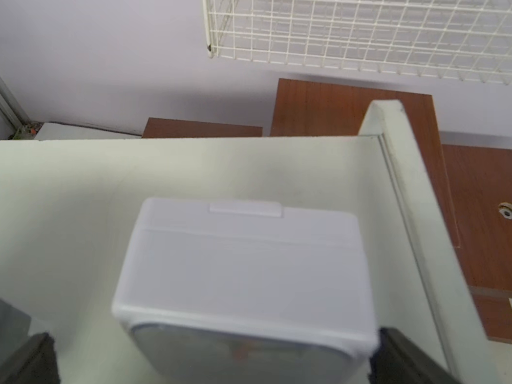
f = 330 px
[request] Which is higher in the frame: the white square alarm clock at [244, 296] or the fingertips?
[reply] The white square alarm clock at [244, 296].
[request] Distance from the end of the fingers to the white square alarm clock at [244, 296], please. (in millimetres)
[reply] 32 mm.
